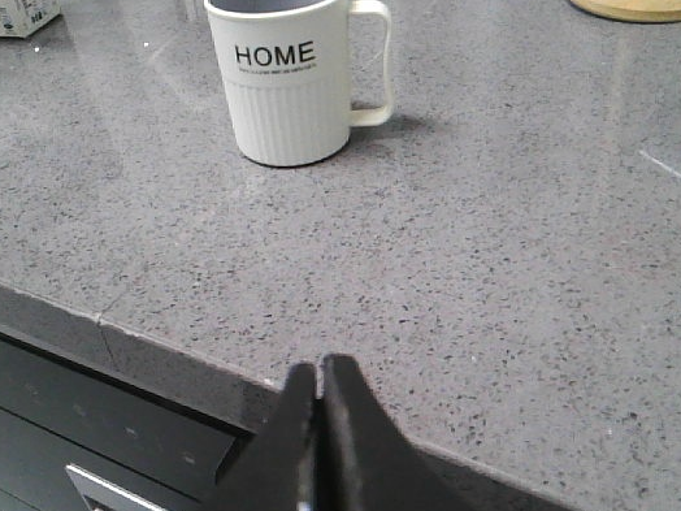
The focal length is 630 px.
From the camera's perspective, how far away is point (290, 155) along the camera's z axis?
37.8cm

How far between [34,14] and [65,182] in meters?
0.318

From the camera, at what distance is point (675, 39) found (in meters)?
0.477

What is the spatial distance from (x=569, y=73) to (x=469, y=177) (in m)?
0.152

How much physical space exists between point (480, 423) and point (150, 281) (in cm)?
17.2

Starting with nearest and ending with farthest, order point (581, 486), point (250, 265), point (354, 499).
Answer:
1. point (354, 499)
2. point (581, 486)
3. point (250, 265)

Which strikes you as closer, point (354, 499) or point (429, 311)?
point (354, 499)

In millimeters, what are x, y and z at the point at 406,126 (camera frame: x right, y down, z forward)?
(43, -84, 414)

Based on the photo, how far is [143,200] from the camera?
1.225 ft

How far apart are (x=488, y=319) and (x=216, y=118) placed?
0.855 ft

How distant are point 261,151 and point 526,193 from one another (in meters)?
0.155

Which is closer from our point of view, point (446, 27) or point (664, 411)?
point (664, 411)

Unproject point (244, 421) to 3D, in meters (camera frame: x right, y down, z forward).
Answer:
(-0.042, 0.073, 0.280)

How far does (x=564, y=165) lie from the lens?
36.2cm

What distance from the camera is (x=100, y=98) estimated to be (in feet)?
1.641

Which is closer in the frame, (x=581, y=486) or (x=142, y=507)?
(x=581, y=486)

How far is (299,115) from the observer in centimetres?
35.8

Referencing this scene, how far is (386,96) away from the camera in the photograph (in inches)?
15.45

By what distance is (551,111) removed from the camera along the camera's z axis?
412 mm

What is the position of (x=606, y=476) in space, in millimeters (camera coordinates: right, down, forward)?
(87, 73, 216)

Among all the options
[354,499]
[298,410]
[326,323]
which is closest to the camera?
[354,499]

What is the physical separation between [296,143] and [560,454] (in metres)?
0.224

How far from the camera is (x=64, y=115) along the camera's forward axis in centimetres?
48.1
